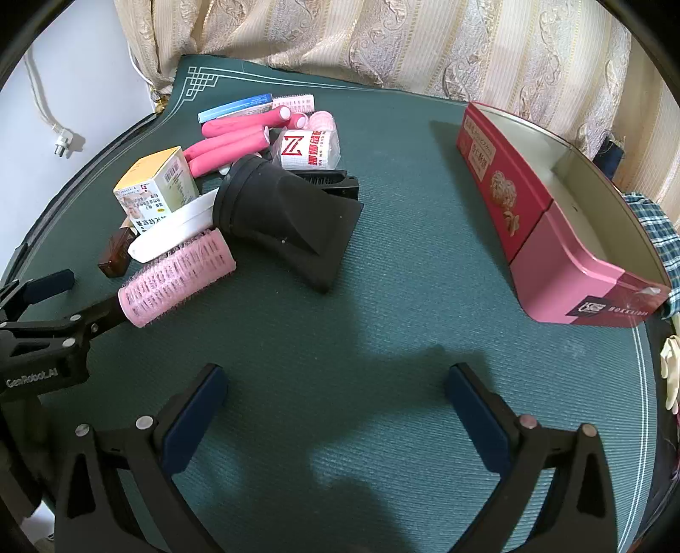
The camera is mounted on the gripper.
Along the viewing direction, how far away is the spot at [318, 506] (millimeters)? 81 millimeters
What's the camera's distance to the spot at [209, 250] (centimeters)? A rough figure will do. 13 centimeters
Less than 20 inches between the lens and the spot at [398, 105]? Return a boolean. true
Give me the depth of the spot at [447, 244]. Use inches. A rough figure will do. 6 inches
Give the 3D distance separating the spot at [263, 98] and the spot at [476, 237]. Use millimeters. 256 millimeters
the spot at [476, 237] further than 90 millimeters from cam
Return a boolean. true
